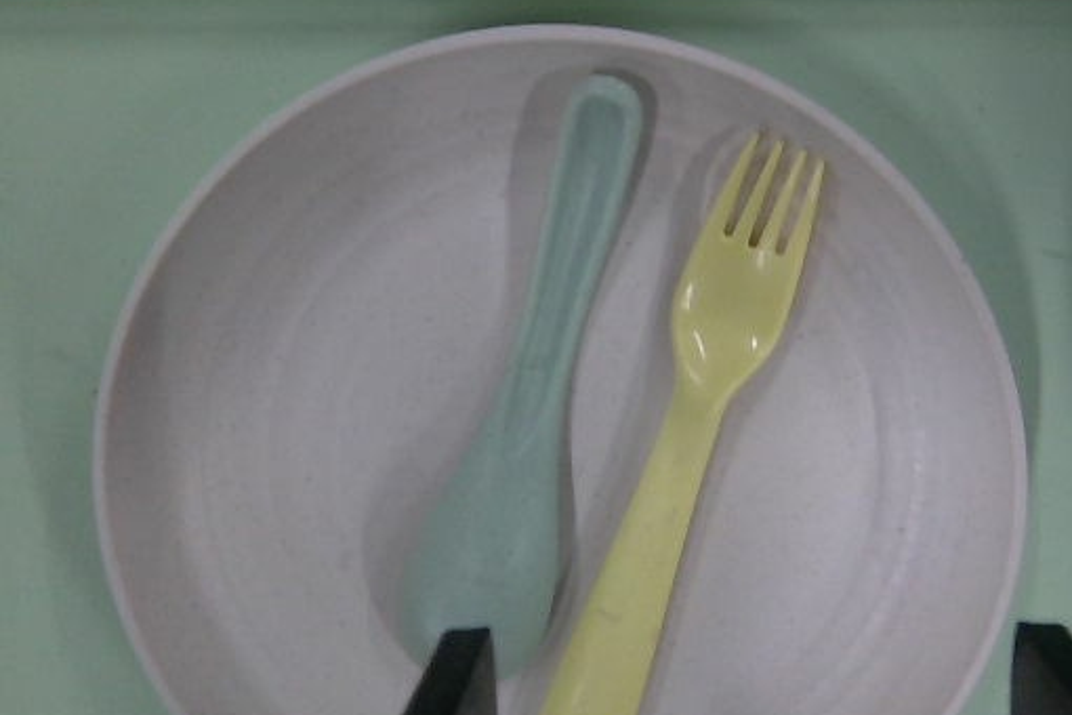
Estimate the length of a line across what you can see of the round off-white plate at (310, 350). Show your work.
Actual span ≈ 19.5 cm
Edges: (99, 419), (1020, 419)
Span in the image = 1020 - 99 = 921 px
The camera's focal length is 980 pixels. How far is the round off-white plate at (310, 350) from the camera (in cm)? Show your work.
Distance from the camera = focal length × actual span / span in the image = 980 × 19.5 / 921 = 20.7 cm
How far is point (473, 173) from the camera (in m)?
0.219
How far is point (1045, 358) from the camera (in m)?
0.233
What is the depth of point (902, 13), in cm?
21.9
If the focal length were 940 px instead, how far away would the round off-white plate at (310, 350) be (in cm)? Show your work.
Distance from the camera = focal length × actual span / span in the image = 940 × 19.5 / 921 = 19.9 cm
